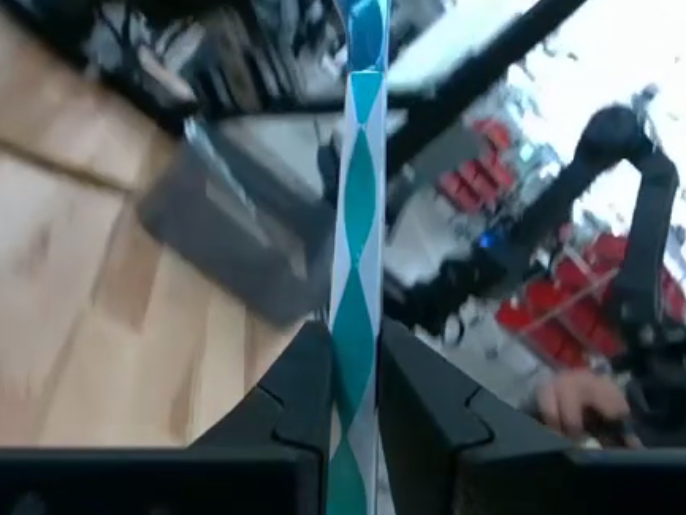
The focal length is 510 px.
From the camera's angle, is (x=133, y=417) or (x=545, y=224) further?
(x=545, y=224)

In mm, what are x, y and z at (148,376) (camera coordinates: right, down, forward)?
(-121, 74, 312)

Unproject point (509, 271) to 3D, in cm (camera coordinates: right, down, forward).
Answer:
(22.6, 2.0, 71.9)

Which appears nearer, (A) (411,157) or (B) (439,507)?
(B) (439,507)

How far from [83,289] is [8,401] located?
9.8 centimetres

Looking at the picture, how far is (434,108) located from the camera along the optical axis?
60.4 centimetres

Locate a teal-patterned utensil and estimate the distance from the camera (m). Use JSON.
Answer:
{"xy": [354, 206], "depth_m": 0.099}

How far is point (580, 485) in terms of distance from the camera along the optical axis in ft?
0.135

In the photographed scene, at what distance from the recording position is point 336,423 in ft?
0.298

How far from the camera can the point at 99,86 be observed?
1.683ft

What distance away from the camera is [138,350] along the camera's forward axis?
320mm

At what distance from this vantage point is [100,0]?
0.498 metres

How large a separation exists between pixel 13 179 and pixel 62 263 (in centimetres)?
7.2

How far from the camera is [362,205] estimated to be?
0.325 ft

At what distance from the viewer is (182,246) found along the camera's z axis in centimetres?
42.0

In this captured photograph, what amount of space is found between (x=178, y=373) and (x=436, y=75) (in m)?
0.450

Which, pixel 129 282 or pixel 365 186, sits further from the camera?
pixel 129 282

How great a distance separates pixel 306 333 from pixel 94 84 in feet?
1.687
